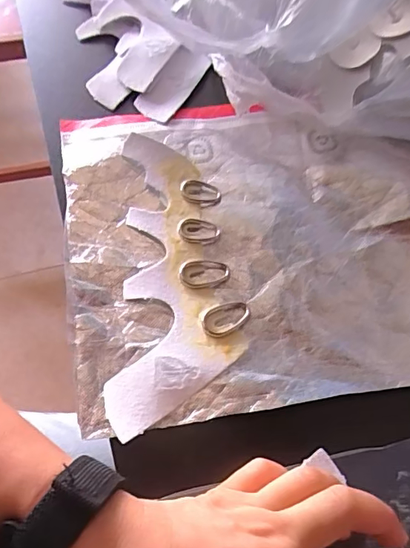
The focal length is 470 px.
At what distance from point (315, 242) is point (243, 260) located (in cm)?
5.2

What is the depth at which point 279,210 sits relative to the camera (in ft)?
1.123

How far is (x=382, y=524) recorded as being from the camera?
0.212m

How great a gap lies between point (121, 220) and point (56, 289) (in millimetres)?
855

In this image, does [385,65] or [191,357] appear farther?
[385,65]

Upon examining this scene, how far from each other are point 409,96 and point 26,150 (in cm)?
129.3

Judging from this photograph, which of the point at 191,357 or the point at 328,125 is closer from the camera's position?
the point at 191,357

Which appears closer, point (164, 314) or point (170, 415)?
point (170, 415)

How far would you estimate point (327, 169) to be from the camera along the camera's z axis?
0.368m

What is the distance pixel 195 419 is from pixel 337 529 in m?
0.093

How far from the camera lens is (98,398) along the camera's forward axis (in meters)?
0.264

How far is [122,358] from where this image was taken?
0.923ft

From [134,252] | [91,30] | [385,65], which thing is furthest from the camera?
[91,30]

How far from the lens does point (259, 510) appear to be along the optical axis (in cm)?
20.8

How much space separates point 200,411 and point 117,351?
0.063 metres

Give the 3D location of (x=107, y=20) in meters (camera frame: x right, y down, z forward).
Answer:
(-0.089, -0.226, 0.440)

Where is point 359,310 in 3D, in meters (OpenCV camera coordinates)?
(0.099, 0.024, 0.307)

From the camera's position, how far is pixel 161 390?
264mm

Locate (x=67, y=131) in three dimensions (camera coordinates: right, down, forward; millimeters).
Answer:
(-107, -109, 372)

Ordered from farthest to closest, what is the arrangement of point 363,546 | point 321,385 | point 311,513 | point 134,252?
point 134,252
point 321,385
point 363,546
point 311,513

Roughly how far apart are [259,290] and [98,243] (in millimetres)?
116

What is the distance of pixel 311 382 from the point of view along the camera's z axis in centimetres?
27.7

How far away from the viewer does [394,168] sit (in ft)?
1.184
